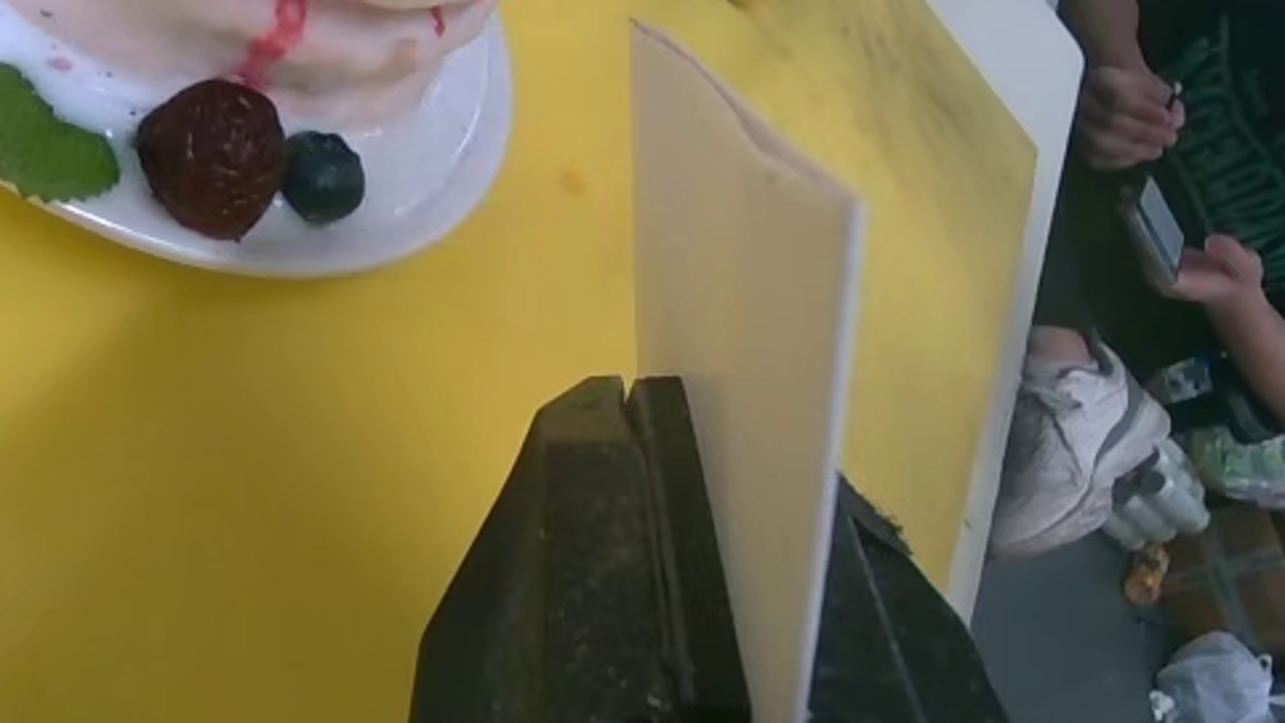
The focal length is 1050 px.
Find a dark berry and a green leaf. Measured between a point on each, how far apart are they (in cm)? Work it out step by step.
Dark berry: at (326, 172), depth ≈ 13.7 cm
Green leaf: at (46, 158), depth ≈ 11.9 cm
Offset in the image plane ≈ 2.8 cm
Depth offset = 13.7 - 11.9 = 1.8 cm
Distance = sqrt(offset in the image plane^2 + depth offset^2) = sqrt(2.8^2 + 1.8^2) = 3.3 cm
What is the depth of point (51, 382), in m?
0.130
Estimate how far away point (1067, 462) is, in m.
0.843
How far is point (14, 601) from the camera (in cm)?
11.6
